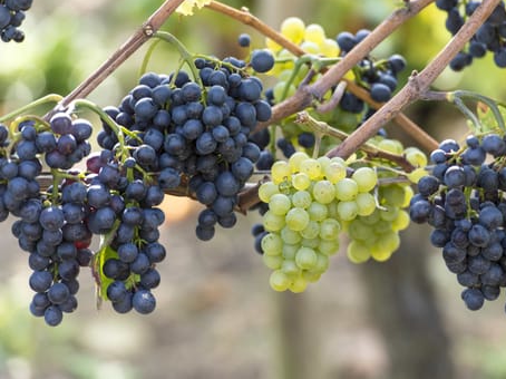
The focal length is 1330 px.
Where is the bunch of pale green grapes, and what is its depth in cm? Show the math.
Location: (310, 215)
Endpoints: (272, 288), (340, 158)
Size in pixels = sqrt((340 - 272)**2 + (288 - 158)**2) = 147 px
Real size ~ 9.7 cm
Distance = focal length * real size / size in pixels = 1330 * 9.7 / 147 = 87.8 cm
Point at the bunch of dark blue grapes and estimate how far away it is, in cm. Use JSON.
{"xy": [495, 219], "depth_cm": 85.1}
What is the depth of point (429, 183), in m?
0.855
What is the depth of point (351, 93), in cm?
102.8
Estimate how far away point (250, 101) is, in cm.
87.4
